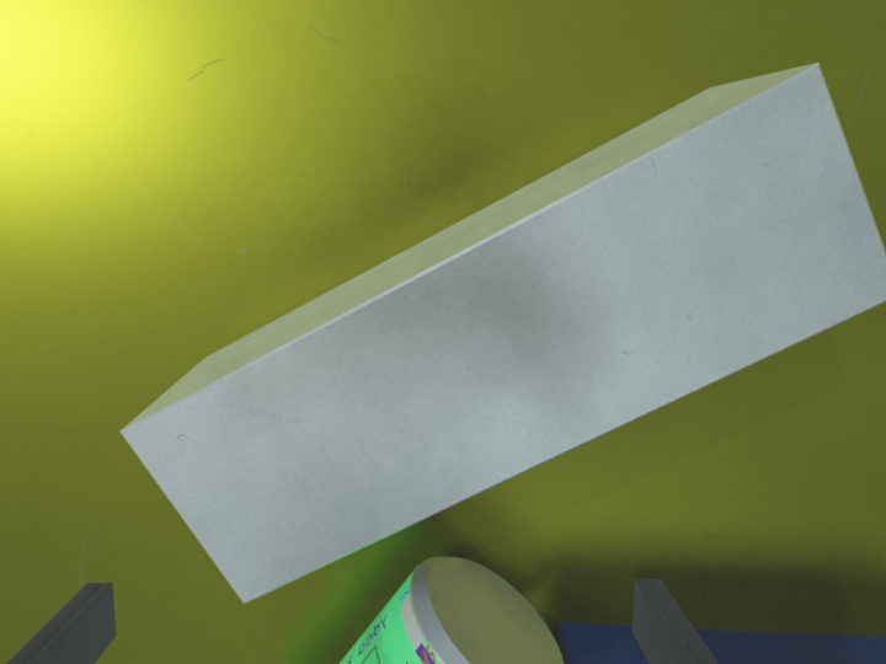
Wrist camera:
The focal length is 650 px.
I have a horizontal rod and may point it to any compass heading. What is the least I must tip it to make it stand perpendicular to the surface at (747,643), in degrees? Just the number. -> 0
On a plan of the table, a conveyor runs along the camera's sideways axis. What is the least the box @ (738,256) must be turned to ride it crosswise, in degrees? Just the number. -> 61
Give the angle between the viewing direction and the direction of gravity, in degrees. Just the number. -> 16
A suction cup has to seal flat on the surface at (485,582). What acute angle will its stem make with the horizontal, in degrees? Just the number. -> 0
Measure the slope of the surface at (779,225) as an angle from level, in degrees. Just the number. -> 0
